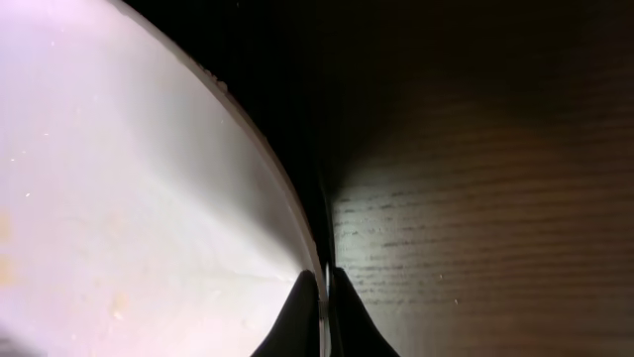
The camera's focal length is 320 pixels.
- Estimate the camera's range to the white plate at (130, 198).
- roughly 0.106 meters
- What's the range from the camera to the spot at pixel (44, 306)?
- roughly 0.129 meters
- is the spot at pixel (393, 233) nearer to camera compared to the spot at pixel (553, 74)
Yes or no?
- no
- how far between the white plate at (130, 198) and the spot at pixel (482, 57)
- roughly 0.119 meters
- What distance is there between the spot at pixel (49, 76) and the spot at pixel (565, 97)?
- roughly 0.156 meters
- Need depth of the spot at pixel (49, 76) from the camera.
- roughly 0.096 meters
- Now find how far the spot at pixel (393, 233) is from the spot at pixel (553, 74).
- roughly 0.070 meters
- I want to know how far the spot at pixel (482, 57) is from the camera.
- roughly 0.094 meters
